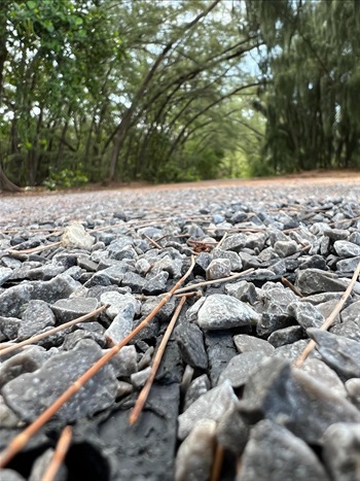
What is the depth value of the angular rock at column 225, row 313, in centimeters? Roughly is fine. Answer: Roughly 22 centimeters.
